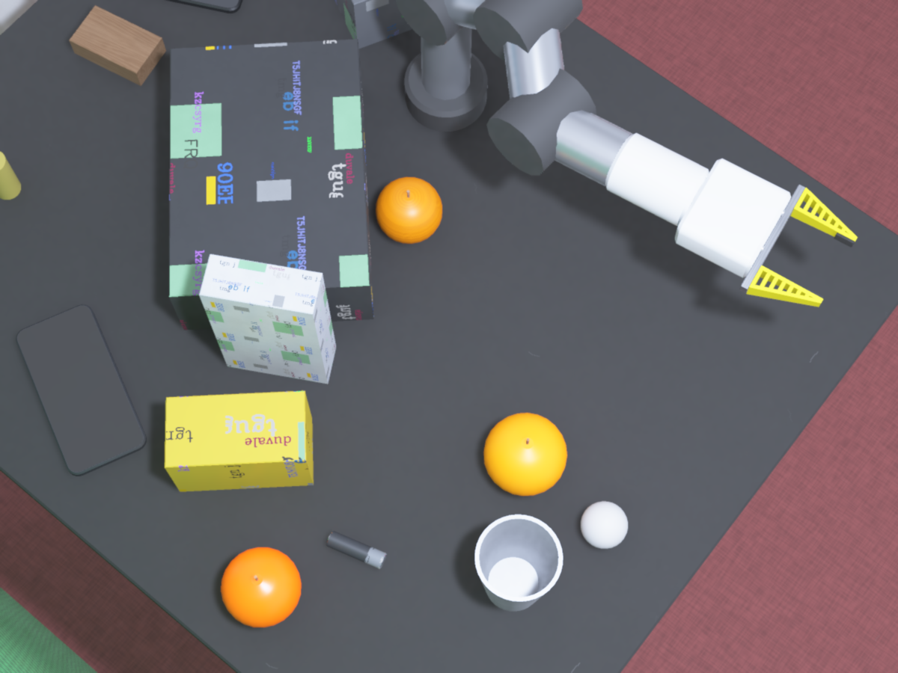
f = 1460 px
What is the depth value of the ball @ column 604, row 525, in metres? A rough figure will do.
1.2 m
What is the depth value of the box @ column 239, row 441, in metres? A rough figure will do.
1.2 m
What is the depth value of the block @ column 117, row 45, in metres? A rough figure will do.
1.4 m
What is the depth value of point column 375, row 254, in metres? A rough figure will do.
1.3 m
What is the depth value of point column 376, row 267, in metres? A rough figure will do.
1.3 m
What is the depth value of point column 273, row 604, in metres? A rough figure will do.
1.2 m
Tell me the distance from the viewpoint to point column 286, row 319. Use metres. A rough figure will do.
1.2 m
